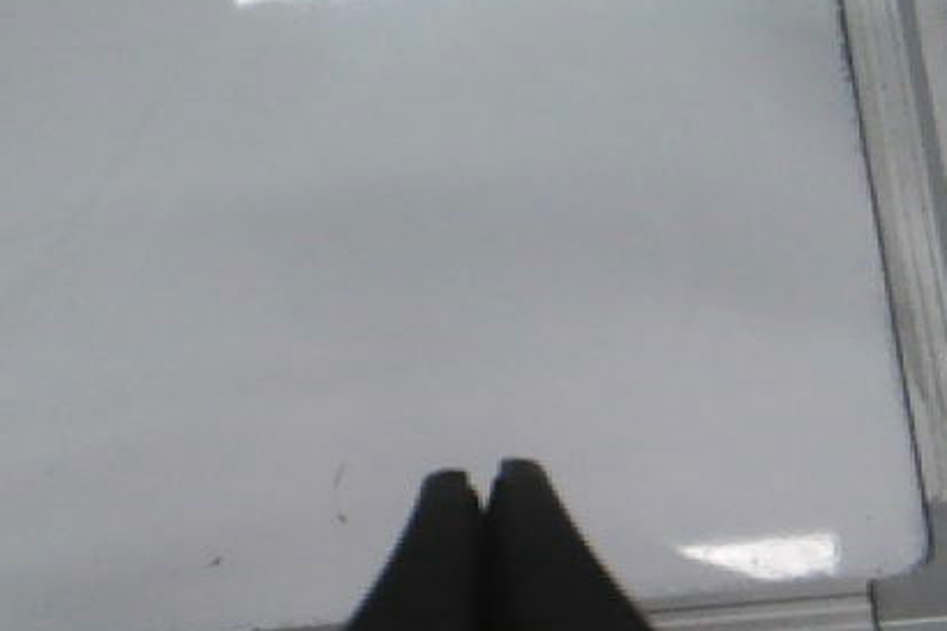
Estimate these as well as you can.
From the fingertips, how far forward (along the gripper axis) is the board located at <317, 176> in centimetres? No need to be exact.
10

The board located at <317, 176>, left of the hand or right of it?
left

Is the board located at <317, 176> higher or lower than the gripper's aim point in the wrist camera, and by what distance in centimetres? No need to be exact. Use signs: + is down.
-1

